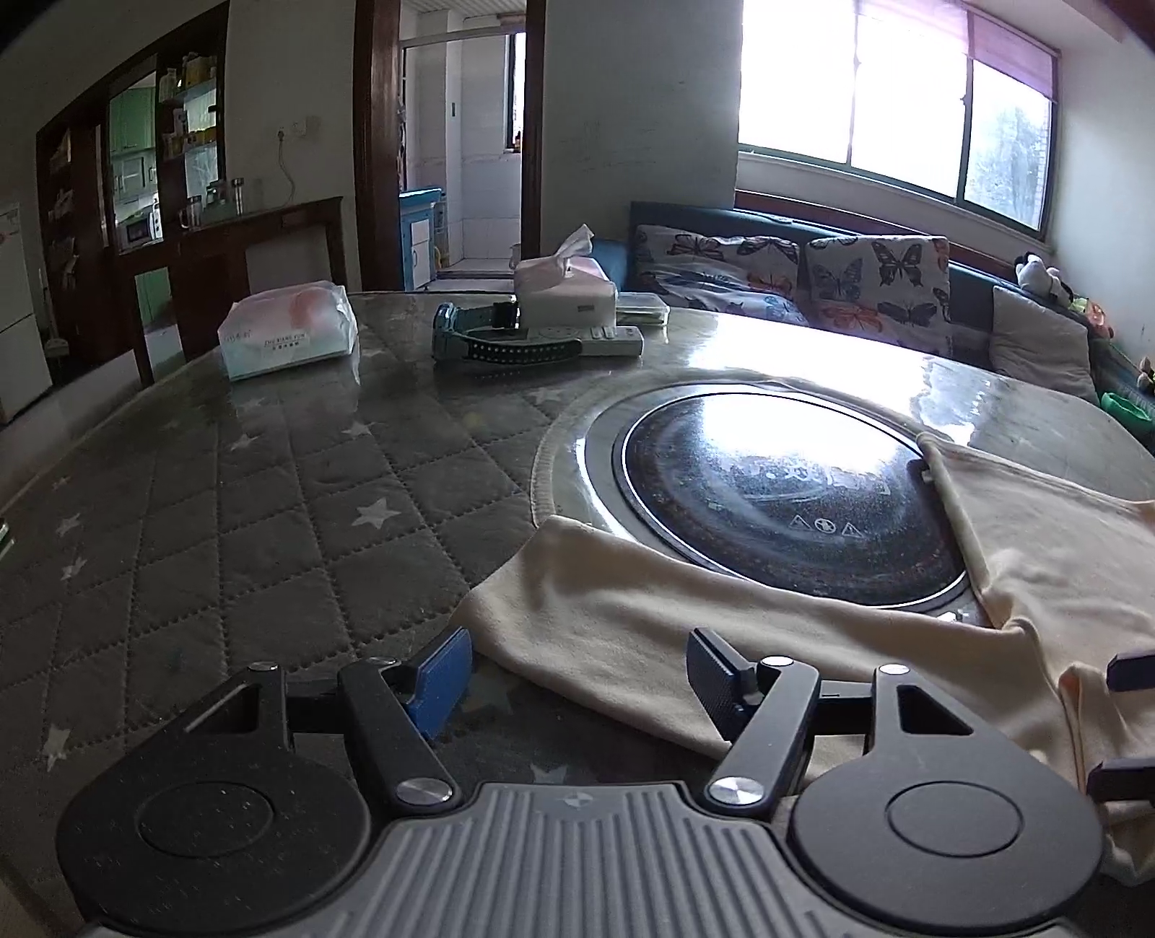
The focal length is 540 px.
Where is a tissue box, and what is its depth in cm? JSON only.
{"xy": [583, 301], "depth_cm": 44.6}
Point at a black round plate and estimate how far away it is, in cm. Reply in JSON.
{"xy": [800, 493], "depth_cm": 29.0}
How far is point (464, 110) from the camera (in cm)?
335.7
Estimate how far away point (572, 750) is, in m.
0.161
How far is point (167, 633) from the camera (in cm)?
18.2
